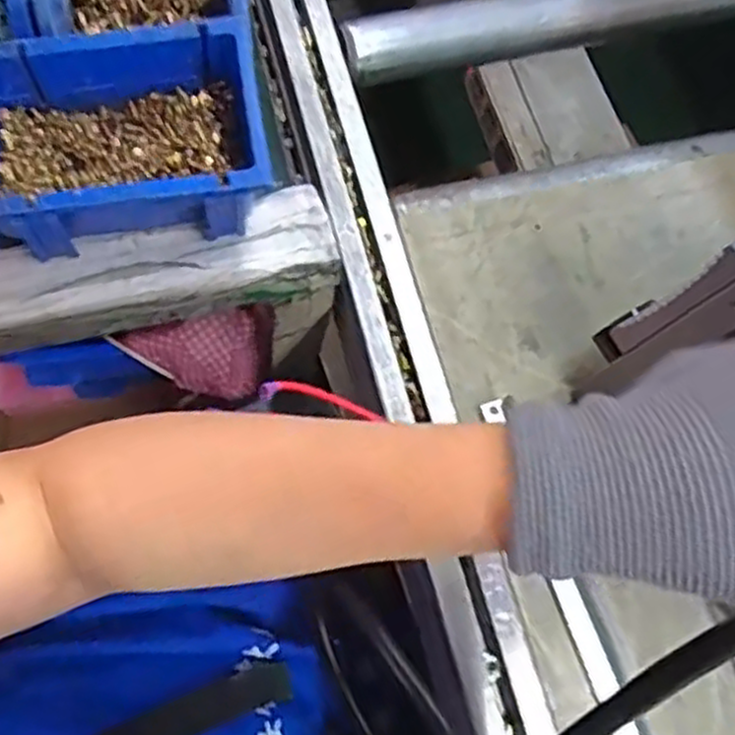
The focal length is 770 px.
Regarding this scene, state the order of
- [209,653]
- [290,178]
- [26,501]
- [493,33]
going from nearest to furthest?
[26,501] < [290,178] < [209,653] < [493,33]

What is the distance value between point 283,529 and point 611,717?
0.162 m

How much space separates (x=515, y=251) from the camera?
49.4 cm

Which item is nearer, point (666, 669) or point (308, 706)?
point (666, 669)

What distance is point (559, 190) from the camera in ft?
1.677

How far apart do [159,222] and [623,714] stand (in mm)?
321

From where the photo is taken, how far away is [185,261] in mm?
434

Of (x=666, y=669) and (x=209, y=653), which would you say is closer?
(x=666, y=669)

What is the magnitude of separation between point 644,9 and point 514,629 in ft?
1.466

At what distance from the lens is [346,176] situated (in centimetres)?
50.0

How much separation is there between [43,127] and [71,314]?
11.2cm

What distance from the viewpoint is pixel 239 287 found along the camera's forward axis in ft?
1.439

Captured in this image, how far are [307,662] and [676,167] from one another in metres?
0.407

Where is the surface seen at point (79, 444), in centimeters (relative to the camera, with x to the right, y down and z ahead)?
(-11.8, 3.1, 31.1)

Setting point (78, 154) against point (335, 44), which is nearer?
point (78, 154)

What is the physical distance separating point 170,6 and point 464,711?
43.4 centimetres

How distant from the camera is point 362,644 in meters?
0.562

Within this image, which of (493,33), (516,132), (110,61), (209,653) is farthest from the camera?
(516,132)

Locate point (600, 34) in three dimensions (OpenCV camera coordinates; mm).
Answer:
(180, -260, 602)

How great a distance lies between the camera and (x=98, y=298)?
1.376 feet

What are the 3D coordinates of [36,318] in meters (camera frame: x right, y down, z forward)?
(-0.184, -0.027, 0.412)

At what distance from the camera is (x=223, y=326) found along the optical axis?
575mm

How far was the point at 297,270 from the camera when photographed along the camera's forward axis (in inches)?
17.28
